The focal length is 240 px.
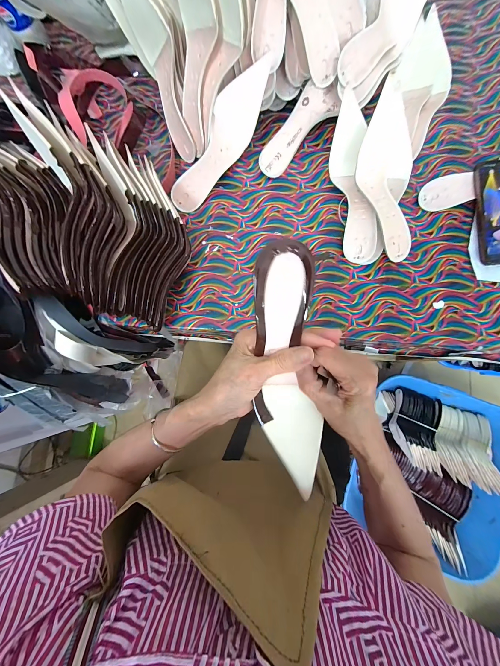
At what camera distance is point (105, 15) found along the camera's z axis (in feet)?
1.38

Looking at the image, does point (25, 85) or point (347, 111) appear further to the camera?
point (25, 85)

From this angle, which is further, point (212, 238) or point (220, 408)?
point (212, 238)

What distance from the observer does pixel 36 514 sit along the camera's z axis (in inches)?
9.25

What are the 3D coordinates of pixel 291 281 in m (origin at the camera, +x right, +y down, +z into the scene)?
(0.035, -0.045, 0.207)

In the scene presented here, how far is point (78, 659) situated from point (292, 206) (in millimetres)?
543

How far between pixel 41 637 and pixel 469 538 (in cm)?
128.1

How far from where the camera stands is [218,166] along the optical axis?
42.8cm

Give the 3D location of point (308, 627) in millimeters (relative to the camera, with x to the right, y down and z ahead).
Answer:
(40, 201, 164)

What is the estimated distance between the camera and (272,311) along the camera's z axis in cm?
21.7

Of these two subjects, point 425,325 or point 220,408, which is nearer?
point 220,408

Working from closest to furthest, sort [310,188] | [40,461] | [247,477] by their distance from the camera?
1. [247,477]
2. [310,188]
3. [40,461]

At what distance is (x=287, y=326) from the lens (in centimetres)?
22.0

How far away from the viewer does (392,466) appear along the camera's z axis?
0.914 ft

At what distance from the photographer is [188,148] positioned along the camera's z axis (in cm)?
44.3

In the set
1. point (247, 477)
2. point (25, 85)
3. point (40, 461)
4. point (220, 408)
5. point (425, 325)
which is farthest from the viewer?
point (40, 461)

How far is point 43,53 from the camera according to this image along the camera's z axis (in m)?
0.49

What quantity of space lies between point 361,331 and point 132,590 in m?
0.40

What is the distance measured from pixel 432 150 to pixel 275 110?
0.977ft

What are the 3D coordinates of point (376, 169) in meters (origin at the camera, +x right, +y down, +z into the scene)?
(0.202, -0.261, 0.383)

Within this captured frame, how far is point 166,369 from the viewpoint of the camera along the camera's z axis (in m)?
1.14

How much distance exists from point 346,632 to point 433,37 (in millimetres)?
785

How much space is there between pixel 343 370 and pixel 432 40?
1.954ft
